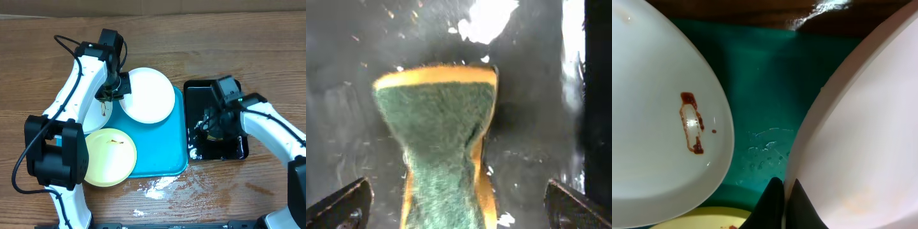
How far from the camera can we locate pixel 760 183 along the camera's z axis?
7.49 inches

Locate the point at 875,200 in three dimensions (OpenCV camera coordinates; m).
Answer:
(0.059, 0.046, 0.104)

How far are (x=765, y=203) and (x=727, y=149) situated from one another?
9.3cm

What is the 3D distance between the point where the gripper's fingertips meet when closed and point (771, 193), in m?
0.020

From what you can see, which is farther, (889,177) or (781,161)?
(781,161)

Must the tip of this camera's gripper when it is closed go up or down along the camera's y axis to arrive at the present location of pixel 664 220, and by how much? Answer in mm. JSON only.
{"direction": "down", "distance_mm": 54}

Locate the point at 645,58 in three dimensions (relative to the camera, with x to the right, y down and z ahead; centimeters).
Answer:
(-7.6, -3.6, 14.0)

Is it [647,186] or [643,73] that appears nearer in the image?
[643,73]

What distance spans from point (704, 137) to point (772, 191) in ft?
0.334

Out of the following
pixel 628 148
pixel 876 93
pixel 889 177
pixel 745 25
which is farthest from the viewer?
pixel 628 148

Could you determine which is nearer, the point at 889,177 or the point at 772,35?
the point at 889,177

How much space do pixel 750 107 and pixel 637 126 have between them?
0.283ft

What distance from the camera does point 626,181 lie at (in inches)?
7.30

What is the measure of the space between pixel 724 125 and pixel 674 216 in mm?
92

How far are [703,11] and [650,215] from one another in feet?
0.552

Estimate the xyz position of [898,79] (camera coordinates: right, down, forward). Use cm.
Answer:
(5.2, -1.4, 7.6)

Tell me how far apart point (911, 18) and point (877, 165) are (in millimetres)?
65

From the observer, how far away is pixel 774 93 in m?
0.158

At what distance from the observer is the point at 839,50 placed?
14.3cm

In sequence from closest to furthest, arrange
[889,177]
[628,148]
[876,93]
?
[876,93]
[889,177]
[628,148]

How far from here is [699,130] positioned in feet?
0.536

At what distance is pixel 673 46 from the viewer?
0.423 feet

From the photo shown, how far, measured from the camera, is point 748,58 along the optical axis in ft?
0.484

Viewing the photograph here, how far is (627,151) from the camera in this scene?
0.576ft

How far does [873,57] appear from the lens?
0.066 m

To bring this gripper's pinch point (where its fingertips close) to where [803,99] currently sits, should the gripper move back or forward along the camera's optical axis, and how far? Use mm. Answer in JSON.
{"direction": "forward", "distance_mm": 64}

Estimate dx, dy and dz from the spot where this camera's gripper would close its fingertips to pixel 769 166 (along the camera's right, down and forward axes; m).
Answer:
(-0.004, 0.012, 0.088)
